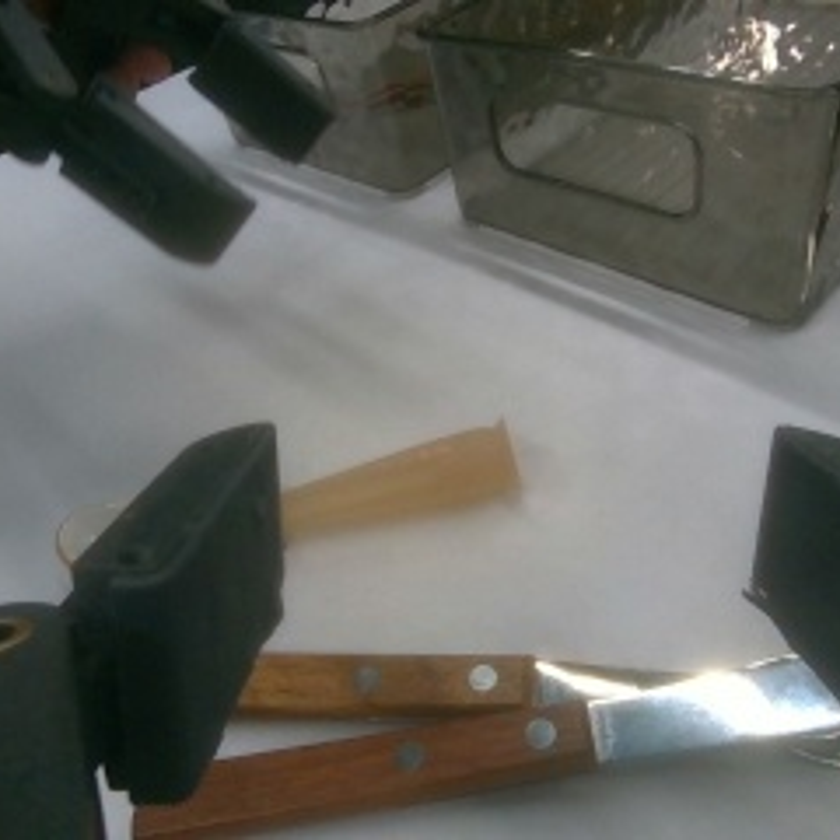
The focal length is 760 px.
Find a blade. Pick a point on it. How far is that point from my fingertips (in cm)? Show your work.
Where the fingertips would meet: at (510, 464), depth: about 11.2 cm
Blade: at (768, 701), depth: about 14.5 cm
Forward = object depth - fingertip depth = 14.5 - 11.2 = 3.3 cm
Right of the fingertips: about 5.2 cm
Down from the fingertips: about 4.7 cm
Straight-line distance = sqrt(forward^2 + right^2 + down^2) = sqrt(3.3^2 + 5.2^2 + 4.7^2) = 7.7 cm
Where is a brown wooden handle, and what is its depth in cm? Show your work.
Location: (306, 684)
Edge pixels: (386, 656), (386, 715)
Apparent size = 715 - 656 = 59 px
Actual size: about 1.3 cm
Depth = focal length * actual size / apparent size = 760 * 1.3 / 59 = 16.7 cm
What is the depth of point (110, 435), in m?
0.266
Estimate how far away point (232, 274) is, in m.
0.327
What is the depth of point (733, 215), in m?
0.220
